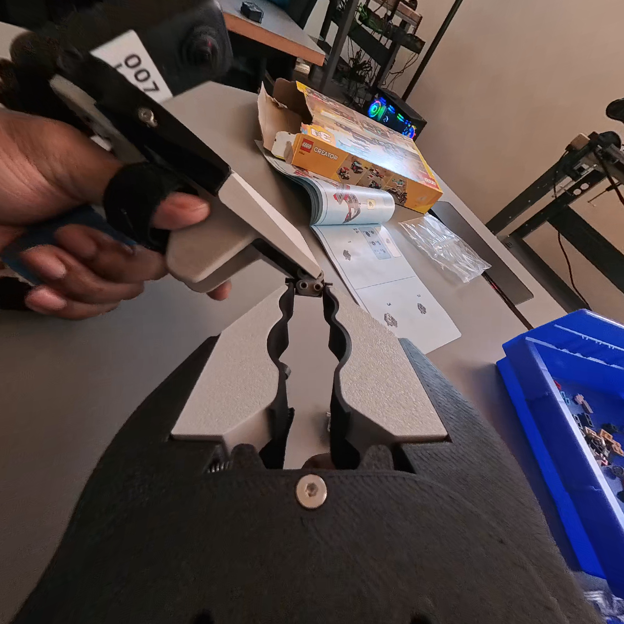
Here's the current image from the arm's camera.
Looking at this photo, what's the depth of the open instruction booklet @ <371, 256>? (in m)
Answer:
0.337 m
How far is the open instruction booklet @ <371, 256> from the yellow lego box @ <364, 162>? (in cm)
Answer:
16.1 cm
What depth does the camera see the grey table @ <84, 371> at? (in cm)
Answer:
15.9 cm
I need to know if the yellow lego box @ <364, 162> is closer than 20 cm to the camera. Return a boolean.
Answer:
false
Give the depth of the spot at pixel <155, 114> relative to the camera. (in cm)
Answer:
10.8 cm
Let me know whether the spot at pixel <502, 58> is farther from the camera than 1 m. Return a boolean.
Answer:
true
